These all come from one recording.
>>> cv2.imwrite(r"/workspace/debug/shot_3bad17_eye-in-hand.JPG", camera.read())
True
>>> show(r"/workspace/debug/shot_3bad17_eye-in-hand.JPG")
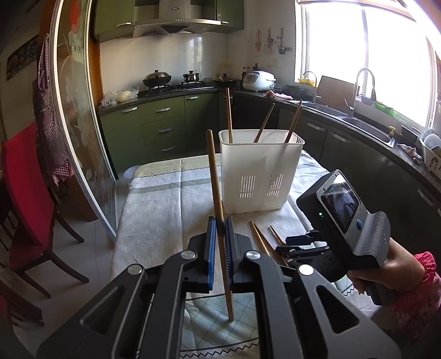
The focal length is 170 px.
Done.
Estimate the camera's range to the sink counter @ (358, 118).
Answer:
91.2 cm
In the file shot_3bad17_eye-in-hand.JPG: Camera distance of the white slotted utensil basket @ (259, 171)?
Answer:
28.6 cm
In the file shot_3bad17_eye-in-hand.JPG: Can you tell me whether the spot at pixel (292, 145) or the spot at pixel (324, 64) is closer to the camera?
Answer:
the spot at pixel (292, 145)
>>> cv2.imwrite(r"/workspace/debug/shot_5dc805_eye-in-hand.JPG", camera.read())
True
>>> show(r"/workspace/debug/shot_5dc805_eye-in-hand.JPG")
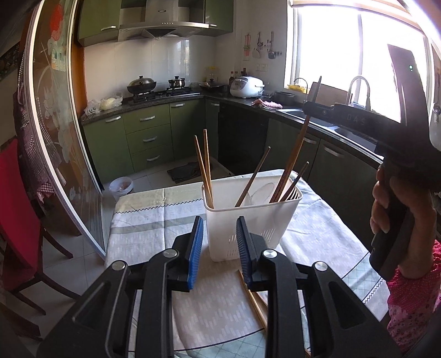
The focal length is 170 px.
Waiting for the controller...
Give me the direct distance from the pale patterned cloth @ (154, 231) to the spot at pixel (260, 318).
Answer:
29.3 cm
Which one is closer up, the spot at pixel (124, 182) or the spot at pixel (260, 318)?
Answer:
the spot at pixel (260, 318)
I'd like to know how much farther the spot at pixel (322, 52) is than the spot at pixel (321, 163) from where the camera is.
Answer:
15.5 cm
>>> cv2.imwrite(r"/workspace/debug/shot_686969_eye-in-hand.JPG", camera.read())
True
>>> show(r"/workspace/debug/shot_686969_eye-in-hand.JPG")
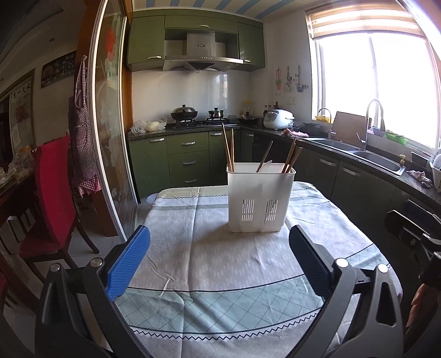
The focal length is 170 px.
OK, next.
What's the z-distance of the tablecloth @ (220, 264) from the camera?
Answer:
31.3 cm
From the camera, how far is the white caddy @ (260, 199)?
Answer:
35.7 cm
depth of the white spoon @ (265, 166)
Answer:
38.7 cm
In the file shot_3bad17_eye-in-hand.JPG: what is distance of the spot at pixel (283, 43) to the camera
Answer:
126.9 cm
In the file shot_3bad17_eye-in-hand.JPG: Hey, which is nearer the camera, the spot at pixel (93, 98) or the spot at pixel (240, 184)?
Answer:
the spot at pixel (240, 184)
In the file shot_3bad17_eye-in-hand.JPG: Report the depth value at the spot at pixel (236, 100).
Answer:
148.9 cm
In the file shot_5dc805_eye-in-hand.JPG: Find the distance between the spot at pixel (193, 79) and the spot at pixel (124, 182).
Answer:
158.4 cm
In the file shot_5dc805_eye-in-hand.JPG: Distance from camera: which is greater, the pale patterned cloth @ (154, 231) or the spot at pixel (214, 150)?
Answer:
the spot at pixel (214, 150)
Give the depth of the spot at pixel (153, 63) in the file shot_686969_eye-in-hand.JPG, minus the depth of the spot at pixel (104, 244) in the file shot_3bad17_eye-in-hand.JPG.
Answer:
50.1 cm
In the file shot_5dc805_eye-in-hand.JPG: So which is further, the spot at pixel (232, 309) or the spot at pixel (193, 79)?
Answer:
the spot at pixel (193, 79)
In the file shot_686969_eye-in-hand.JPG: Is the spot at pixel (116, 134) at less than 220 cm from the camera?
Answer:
yes
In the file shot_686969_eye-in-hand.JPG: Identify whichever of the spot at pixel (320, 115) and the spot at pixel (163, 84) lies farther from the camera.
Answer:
the spot at pixel (163, 84)
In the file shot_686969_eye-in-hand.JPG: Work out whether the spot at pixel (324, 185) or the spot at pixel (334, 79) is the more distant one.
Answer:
the spot at pixel (334, 79)
